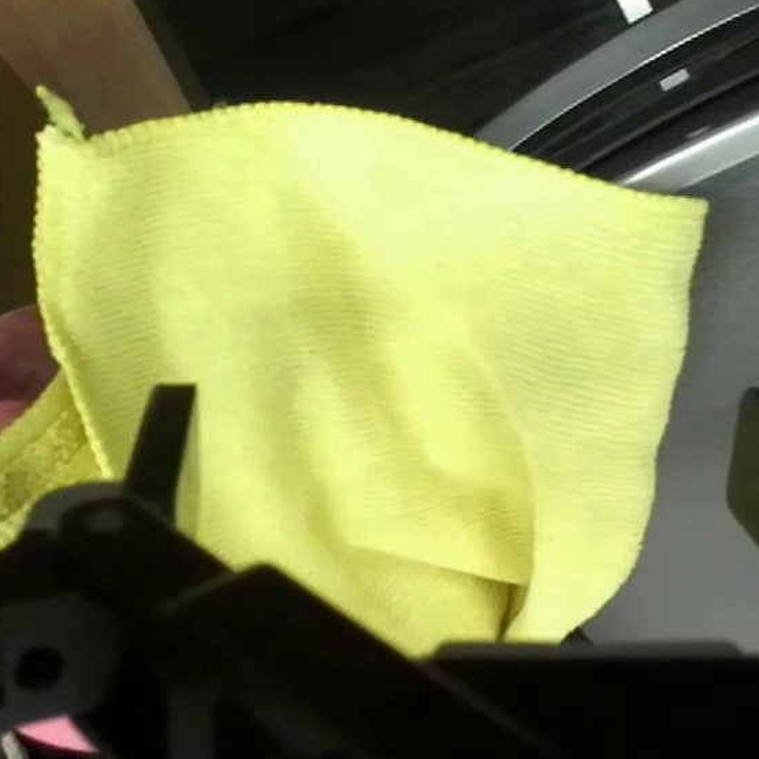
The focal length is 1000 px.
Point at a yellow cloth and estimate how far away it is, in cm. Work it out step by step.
Position in the image: (406, 294)
Opposite edges: (39, 294), (656, 447)
Size in the image = √((656 − 39)² + (447 − 294)²) = 636 px
True size ≈ 13.2 cm
Depth = focal length × true size / size in the image = 1000 × 13.2 / 636 = 20.8 cm
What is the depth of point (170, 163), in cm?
21.2
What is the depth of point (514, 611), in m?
0.26
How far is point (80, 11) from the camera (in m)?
0.60
